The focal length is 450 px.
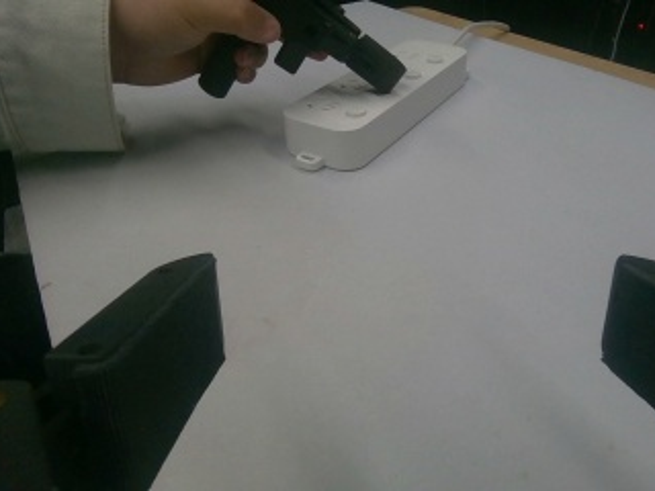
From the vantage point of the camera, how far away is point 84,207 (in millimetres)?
296

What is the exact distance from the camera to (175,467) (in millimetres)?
164

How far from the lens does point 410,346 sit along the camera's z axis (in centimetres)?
19.6

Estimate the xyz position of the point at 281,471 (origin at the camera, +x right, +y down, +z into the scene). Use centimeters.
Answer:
(-1.6, 8.1, 16.0)

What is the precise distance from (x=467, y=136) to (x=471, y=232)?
12.2 cm

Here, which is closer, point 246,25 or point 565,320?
point 565,320

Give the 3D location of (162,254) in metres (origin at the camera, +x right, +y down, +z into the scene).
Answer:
(-0.091, 0.005, 0.255)

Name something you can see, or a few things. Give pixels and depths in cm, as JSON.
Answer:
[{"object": "strip", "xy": [389, 107], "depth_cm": 31.8}]

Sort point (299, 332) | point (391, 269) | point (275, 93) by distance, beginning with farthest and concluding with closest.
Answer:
point (275, 93)
point (391, 269)
point (299, 332)

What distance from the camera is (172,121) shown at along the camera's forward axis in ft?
1.273

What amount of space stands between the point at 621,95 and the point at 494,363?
0.341 metres

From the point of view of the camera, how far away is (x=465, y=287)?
0.724 ft

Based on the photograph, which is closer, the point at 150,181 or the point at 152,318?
the point at 152,318

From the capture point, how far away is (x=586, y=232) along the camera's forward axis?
0.247m

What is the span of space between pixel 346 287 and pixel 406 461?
0.297 feet

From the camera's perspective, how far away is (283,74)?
46.2cm

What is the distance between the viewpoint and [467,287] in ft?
0.724

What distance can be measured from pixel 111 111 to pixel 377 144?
18.1 centimetres
